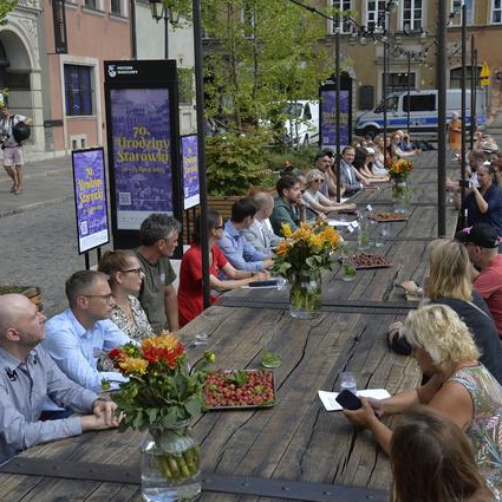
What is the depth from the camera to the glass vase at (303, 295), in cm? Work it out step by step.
Opposite edges: (305, 271), (305, 318)
Physical span parallel to the image plane ≈ 30.6 cm
Span in the image = 318 - 271 = 47 px
Focal length ≈ 760 px
Distance = focal length × physical span / span in the image = 760 × 30.6 / 47 = 494.8 cm
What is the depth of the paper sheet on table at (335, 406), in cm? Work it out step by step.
Opposite edges: (319, 399), (390, 396)
Physical span parallel to the image plane ≈ 34.2 cm
Span in the image = √((390 - 319)² + (399 - 396)²) = 71 px
Distance = focal length × physical span / span in the image = 760 × 34.2 / 71 = 366.1 cm
